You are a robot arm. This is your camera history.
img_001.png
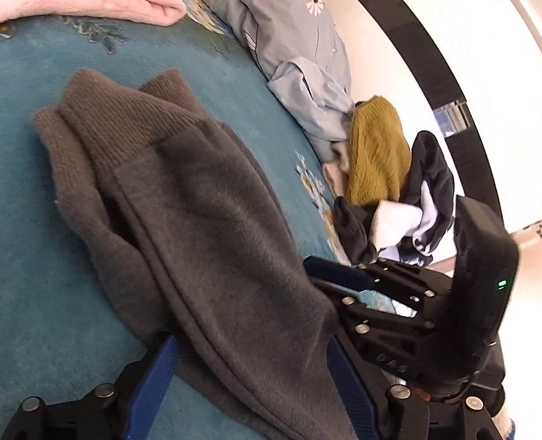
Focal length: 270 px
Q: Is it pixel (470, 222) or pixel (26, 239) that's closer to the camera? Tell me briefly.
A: The closer one is pixel (26, 239).
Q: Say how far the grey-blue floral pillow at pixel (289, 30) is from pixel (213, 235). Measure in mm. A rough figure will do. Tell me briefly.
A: Approximately 534 mm.
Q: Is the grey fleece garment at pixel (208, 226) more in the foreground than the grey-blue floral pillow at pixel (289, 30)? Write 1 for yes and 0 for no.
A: 1
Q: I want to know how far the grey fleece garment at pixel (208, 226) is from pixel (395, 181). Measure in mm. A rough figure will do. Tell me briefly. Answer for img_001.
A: approx 517 mm
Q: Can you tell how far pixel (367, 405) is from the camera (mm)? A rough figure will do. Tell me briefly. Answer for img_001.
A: Pixel (367, 405) sits about 66 mm away.
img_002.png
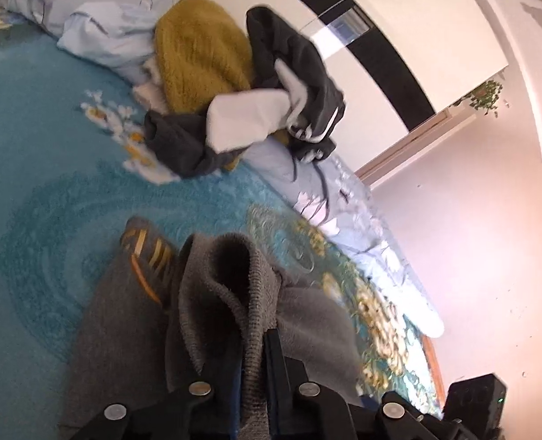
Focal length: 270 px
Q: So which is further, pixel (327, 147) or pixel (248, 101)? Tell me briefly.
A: Pixel (327, 147), by depth.
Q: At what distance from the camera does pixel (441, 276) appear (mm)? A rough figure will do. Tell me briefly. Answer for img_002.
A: 2215 mm from the camera.
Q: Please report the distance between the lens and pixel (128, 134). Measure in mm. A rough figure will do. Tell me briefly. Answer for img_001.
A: 97 mm or so.
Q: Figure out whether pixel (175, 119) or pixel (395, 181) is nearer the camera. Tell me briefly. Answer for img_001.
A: Pixel (175, 119) is nearer the lens.
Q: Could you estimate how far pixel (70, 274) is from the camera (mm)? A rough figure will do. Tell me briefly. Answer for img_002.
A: 154 mm.
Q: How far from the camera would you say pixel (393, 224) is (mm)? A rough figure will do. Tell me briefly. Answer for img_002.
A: It's 2907 mm away.
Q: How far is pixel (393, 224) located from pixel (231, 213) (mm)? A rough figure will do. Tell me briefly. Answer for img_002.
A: Roughly 2924 mm in a straight line.
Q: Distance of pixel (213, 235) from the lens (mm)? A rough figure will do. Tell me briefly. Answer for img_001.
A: 117 mm, roughly.
